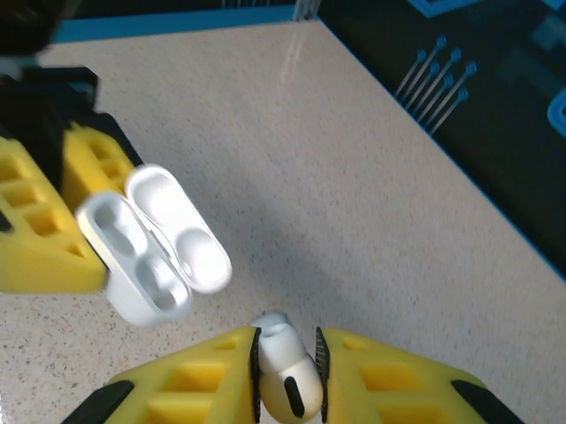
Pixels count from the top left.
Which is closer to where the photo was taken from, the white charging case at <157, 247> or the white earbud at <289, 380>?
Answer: The white earbud, it seems.
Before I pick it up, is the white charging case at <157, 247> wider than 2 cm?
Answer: Yes
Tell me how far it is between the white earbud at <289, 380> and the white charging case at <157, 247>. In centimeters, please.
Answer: roughly 8.7 cm
